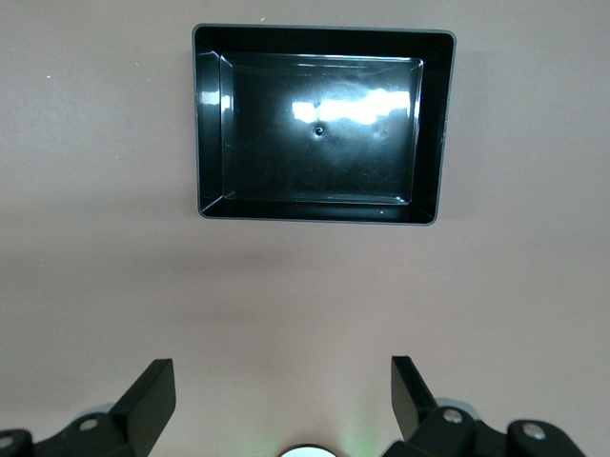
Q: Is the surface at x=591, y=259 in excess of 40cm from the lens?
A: yes
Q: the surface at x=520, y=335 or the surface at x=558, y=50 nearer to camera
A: Should be the surface at x=558, y=50.
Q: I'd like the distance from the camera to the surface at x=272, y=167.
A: Its depth is about 58.5cm.
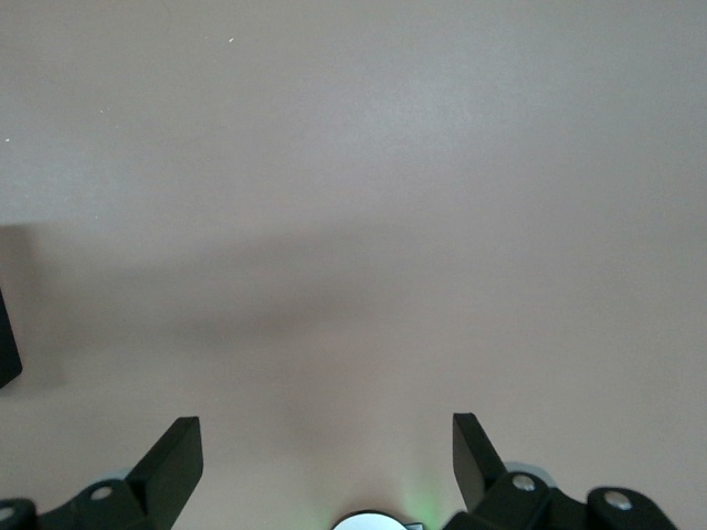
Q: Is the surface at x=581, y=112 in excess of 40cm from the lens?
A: yes
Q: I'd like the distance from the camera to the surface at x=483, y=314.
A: Its depth is about 62.8cm.
